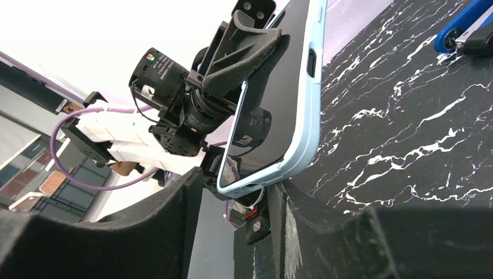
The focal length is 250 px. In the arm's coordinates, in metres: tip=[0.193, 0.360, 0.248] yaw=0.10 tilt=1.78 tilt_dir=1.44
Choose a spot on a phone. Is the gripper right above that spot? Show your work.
Phone: at (271, 148)
Spot straight below the gripper: (233, 171)
Offset right in the picture ≈ 0.037 m
Offset up in the picture ≈ -0.028 m (as if seen from straight overhead; perspective puts the point's pixel above the landing spot)
Picture right, in the arm's axes = (cos(yaw), sin(yaw)) = (cos(0.10), sin(0.10)) = (0.995, 0.100)
Picture up, in the arm's axes = (-sin(yaw), cos(yaw)) = (-0.100, 0.995)
Move = offset right × picture right + offset up × picture up = 0.037 × (0.995, 0.100) + (-0.028) × (-0.100, 0.995) = (0.040, -0.024) m
New position = tip + move = (0.193, 0.360) + (0.040, -0.024) = (0.233, 0.336) m
Length of the move = √(0.040² + (-0.024)²) = 0.047 m
Lined up (within 0.02 m)? 0.047 ≥ 0.02, so no
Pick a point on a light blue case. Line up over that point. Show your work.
Light blue case: at (302, 150)
Spot straight below the gripper: (233, 171)
Offset right in the picture ≈ 0.049 m
Offset up in the picture ≈ -0.039 m (as if seen from straight overhead; perspective puts the point's pixel above the landing spot)
Picture right, in the arm's axes = (cos(yaw), sin(yaw)) = (cos(0.10), sin(0.10)) = (0.995, 0.100)
Picture up, in the arm's axes = (-sin(yaw), cos(yaw)) = (-0.100, 0.995)
Move = offset right × picture right + offset up × picture up = 0.049 × (0.995, 0.100) + (-0.039) × (-0.100, 0.995) = (0.053, -0.034) m
New position = tip + move = (0.193, 0.360) + (0.053, -0.034) = (0.246, 0.326) m
Length of the move = √(0.053² + (-0.034)²) = 0.063 m
Lined up already (within 0.02 m)? 0.063 ≥ 0.02, so no
